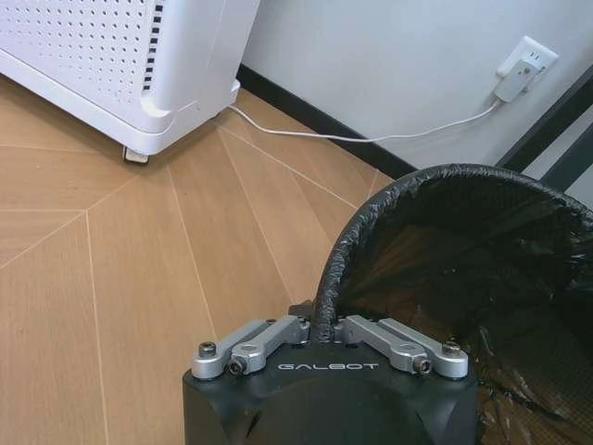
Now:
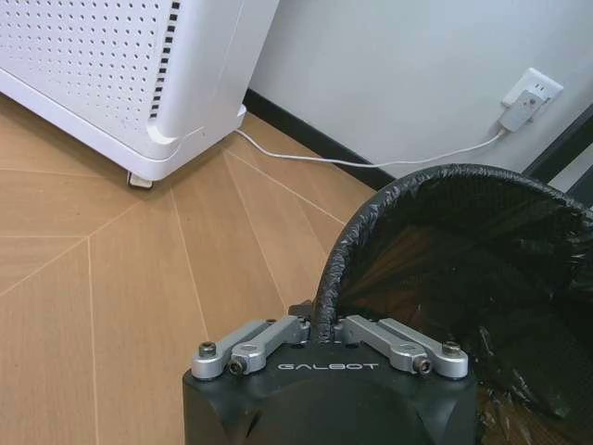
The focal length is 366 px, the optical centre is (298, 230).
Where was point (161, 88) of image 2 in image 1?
[153, 59]
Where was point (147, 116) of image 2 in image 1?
[140, 88]
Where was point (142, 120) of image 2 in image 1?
[135, 93]
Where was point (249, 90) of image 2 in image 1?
[242, 66]
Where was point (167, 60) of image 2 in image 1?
[158, 31]
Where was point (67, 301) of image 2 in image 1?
[68, 272]
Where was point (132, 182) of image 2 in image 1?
[128, 157]
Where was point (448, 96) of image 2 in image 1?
[443, 68]
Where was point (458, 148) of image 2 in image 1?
[452, 121]
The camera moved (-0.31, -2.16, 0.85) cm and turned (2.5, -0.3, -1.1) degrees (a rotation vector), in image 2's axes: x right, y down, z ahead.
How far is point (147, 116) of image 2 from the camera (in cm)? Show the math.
Match in image 1: (140, 88)
Lens distortion: small
With the camera's turn undone = (140, 88) rotated by (-2.5, 0.3, 1.1) degrees = (147, 103)
Parallax in y = 103 − 116 = -13 px
Pixels from centre = 103 − 230 = -127 px
Depth = (focal length × move down − pixels from centre × move ahead) ÷ parallax = (366 × (-2.16) − (-127) × 0.85) ÷ (-13) = (-790.56 − (-107.95)) ÷ (-13) = -682.61 ÷ (-13) = 52.5 cm
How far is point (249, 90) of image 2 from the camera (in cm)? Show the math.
Match in image 1: (242, 66)
Lens distortion: small
With the camera's turn undone = (242, 66) rotated by (-2.5, 0.3, 1.1) degrees = (248, 84)
Parallax in y = 84 − 90 = -6 px, too small to triangulate
Depth ≈ 101.3 cm
